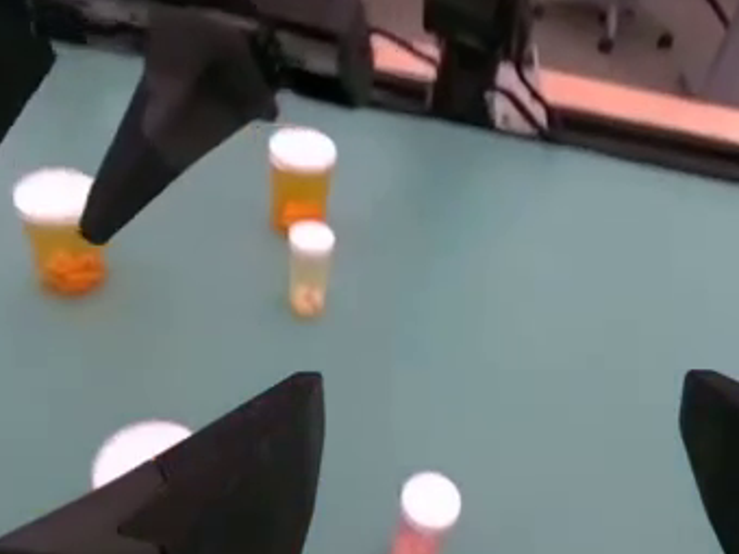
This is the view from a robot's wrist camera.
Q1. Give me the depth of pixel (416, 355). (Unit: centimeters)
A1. about 44.3 cm

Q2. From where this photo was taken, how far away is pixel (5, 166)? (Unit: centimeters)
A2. about 52.6 cm

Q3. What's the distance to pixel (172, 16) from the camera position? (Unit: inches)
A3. about 8.6 in

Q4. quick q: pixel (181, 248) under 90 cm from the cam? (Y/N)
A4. Y

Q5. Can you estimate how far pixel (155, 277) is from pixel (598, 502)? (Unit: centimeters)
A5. about 30.5 cm

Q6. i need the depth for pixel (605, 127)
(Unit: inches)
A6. about 26.3 in

